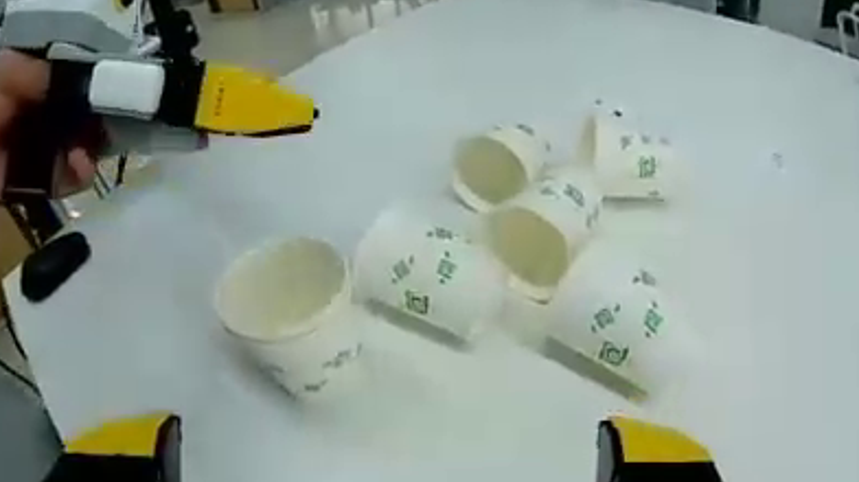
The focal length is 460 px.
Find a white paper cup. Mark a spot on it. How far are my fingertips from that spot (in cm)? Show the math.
Where the fingertips would meet: at (423, 384), depth ≈ 12.8 cm
White paper cup: at (419, 268), depth ≈ 27.1 cm
Forward = object depth - fingertip depth = 27.1 - 12.8 = 14.3 cm
Right of the fingertips ≈ 0.9 cm
Down from the fingertips ≈ -1.3 cm
Total distance = √(forward² + right² + down²) = √(14.3² + 0.9² + (-1.3)²) = 14.4 cm
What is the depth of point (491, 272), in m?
0.27
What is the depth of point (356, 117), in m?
0.56
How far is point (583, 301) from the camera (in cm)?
22.8
